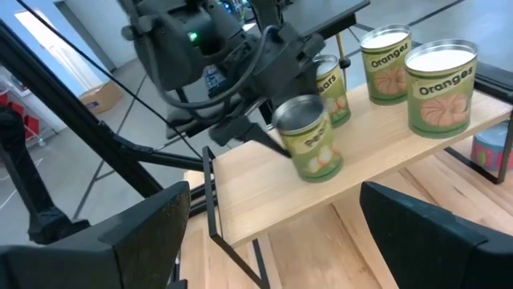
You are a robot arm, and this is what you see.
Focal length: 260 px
Would the green-labelled can remain out ahead of the end effector after it moves 0.08 m forward?
A) Yes
B) No
A
Q: lateral offset of the green-labelled can from the end effector's fingertips.
A) right 0.056 m
B) left 0.056 m
A
